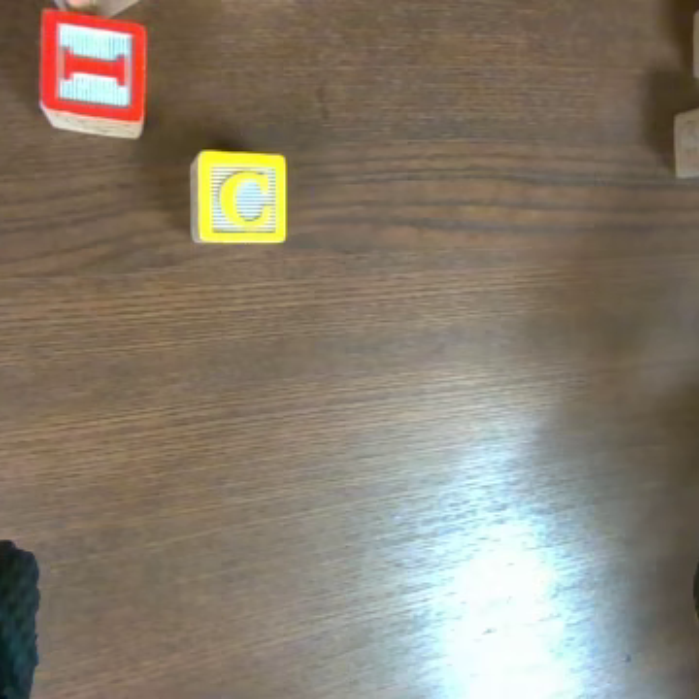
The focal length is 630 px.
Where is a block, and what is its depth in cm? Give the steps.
Location: (235, 177)
Edges: (191, 197), (284, 197)
Size in the image = 284 - 191 = 93 px
Physical size: about 3.2 cm
Depth = focal length * physical size / size in the image = 630 * 3.2 / 93 = 21.7 cm
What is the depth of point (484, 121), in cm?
27.3
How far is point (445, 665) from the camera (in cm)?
30.7
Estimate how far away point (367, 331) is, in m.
0.270
